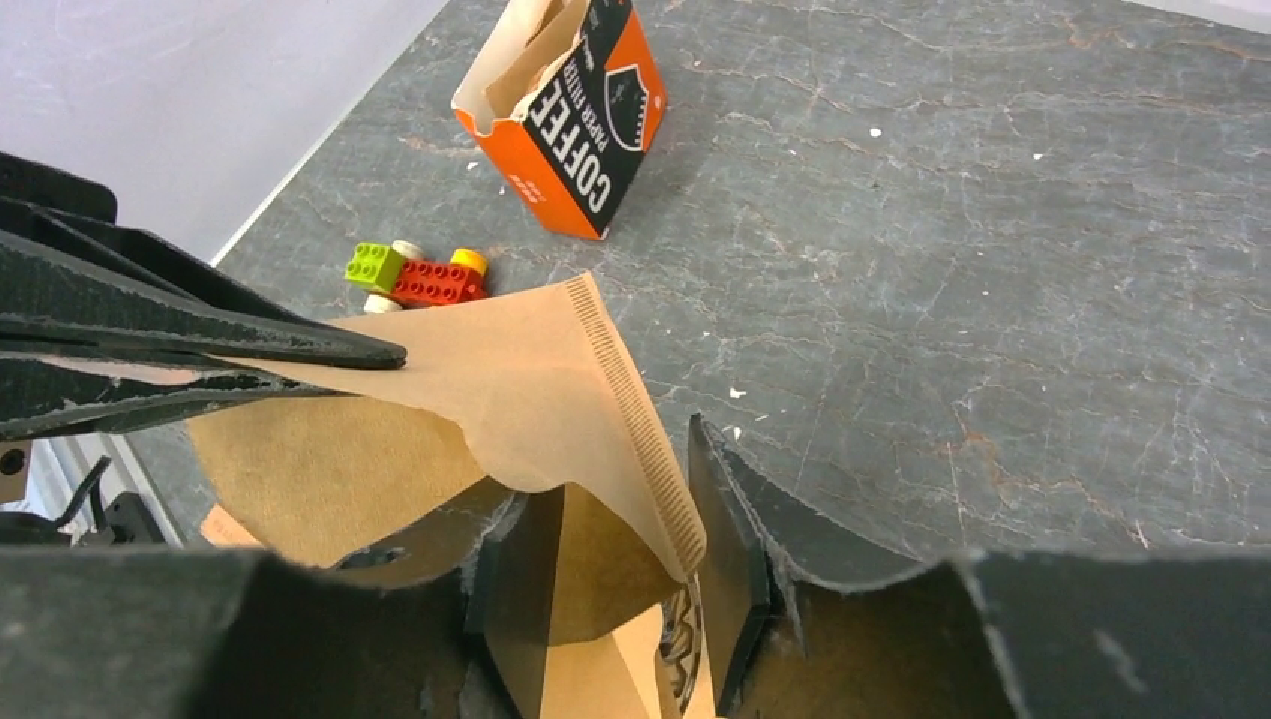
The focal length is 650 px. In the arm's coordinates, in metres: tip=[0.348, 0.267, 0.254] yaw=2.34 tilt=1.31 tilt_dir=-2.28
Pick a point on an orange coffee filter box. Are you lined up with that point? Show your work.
Orange coffee filter box: pixel (558, 104)
Going straight down, the gripper lands at: (632, 440)
Offset right in the image ≈ -0.088 m
Offset up in the image ≈ 0.252 m
Image right, in the arm's axes = (cos(yaw), sin(yaw)) = (cos(2.34), sin(2.34)) = (-0.696, 0.718)
Image up, in the arm's axes = (-sin(yaw), cos(yaw)) = (-0.718, -0.696)
Move = offset right × image right + offset up × image up = -0.088 × (-0.696, 0.718) + 0.252 × (-0.718, -0.696) = (-0.120, -0.239) m
Goal = tip + move = (0.348, 0.267) + (-0.120, -0.239) = (0.228, 0.028) m
Length of the move = √((-0.120)² + (-0.239)²) = 0.267 m
Lined up (within 0.02 m)? 0.267 ≥ 0.02, so no
